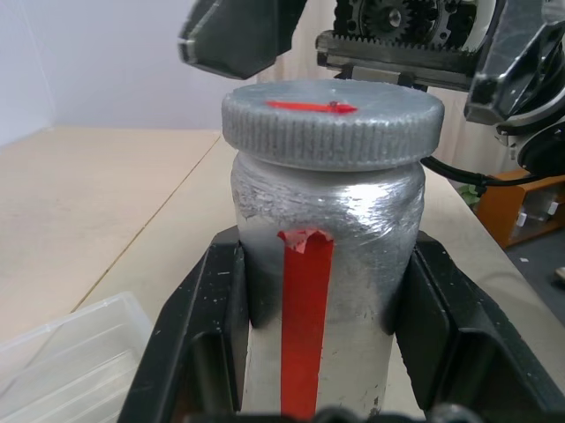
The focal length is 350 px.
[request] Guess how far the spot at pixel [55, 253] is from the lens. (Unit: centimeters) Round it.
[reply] About 35 cm.
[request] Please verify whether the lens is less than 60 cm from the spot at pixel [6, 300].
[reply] Yes.
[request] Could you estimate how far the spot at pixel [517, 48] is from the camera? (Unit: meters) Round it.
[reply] About 0.06 m.
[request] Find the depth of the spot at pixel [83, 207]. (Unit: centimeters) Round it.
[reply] About 44 cm.
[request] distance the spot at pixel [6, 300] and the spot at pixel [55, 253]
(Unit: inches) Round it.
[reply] About 3 in.
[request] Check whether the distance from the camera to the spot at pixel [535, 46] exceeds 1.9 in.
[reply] Yes.
